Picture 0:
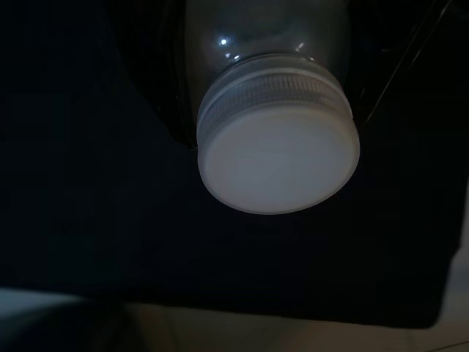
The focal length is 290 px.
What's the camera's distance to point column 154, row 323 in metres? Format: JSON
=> {"answer_m": 0.765}
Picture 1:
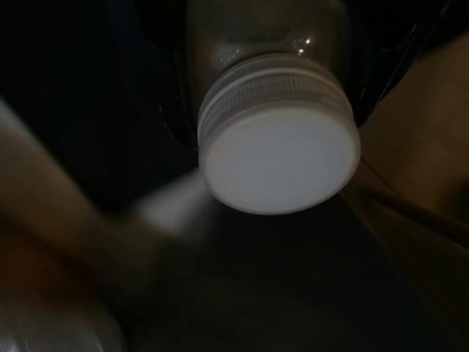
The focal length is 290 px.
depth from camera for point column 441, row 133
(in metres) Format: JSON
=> {"answer_m": 0.848}
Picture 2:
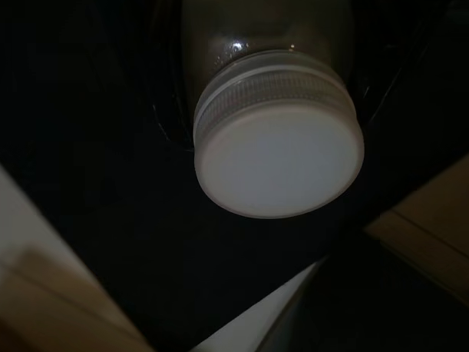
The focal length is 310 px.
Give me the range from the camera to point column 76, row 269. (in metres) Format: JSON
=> {"answer_m": 0.740}
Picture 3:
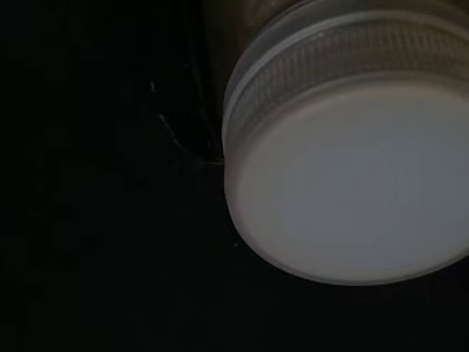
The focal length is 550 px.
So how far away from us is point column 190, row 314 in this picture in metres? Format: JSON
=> {"answer_m": 0.658}
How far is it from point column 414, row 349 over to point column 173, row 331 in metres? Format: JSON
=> {"answer_m": 0.297}
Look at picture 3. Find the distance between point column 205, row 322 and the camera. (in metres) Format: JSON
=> {"answer_m": 0.657}
